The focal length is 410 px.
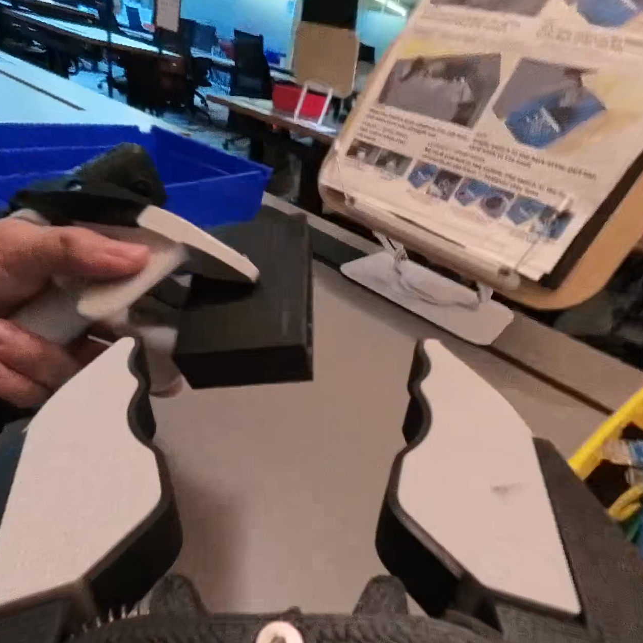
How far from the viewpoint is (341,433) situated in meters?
0.321

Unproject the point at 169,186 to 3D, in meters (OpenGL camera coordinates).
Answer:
(-0.148, 0.125, -0.392)

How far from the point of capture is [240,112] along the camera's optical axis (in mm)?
2273

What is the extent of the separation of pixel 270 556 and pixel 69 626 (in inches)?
7.52

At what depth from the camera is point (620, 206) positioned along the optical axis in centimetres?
42.4

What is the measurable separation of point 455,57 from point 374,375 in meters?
0.370

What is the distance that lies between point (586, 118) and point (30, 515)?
53.5 cm

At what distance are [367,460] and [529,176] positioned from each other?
0.337m

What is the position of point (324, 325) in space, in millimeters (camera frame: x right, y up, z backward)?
(-1, -8, -462)

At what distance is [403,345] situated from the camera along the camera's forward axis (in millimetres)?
471

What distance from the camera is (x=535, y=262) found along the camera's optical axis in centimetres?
42.9

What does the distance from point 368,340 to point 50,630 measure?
421 millimetres

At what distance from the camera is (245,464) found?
266 millimetres

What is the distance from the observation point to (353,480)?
0.929ft

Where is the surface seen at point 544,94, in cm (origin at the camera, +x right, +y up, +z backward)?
(21.8, 22.2, -46.6)

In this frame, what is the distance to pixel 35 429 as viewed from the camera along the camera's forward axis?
7.9 centimetres

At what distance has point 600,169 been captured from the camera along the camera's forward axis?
43.4 centimetres
